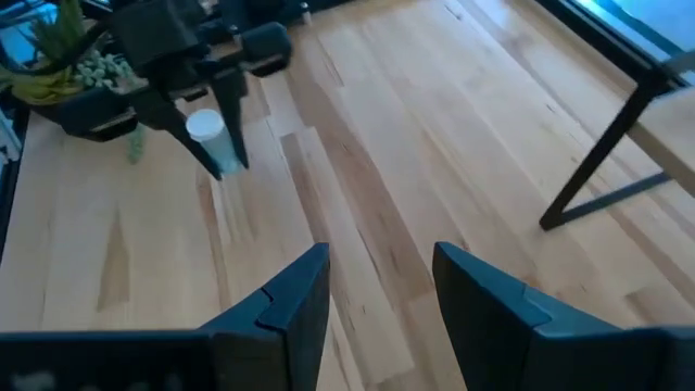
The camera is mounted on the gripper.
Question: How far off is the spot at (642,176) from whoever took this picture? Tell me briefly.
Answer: 34.2cm from the camera.

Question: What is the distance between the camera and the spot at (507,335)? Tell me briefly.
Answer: Roughly 6.7cm from the viewpoint.

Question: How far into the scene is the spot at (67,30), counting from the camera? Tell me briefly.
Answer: 39.7cm, roughly.

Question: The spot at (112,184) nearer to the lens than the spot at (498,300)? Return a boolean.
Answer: false

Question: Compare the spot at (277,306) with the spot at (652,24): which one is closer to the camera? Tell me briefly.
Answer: The spot at (277,306) is closer.

